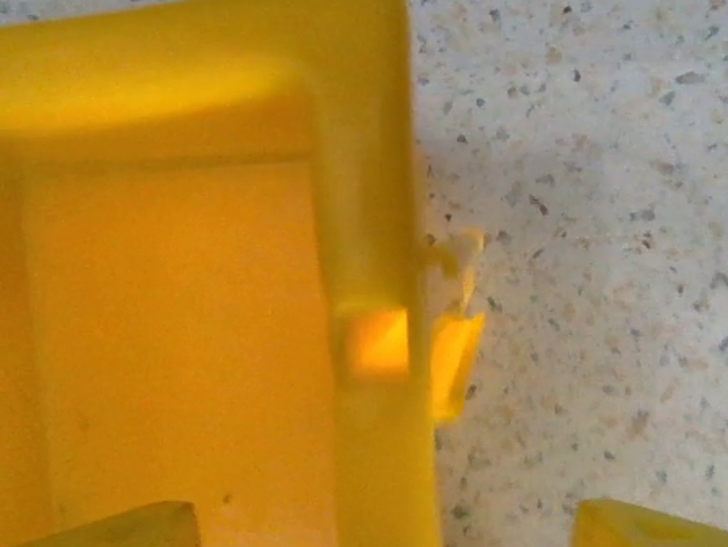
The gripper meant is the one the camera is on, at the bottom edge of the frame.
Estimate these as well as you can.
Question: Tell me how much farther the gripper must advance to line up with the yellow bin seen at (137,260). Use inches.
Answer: 2.8 in

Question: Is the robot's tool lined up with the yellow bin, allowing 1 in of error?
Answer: no

